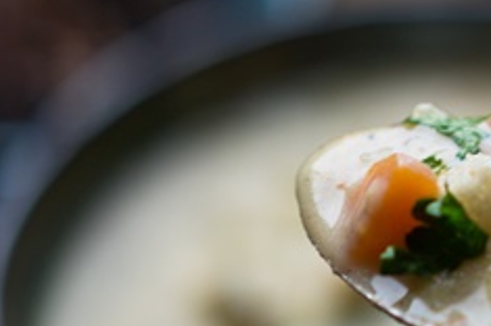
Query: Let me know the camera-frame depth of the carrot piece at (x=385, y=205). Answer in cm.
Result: 35
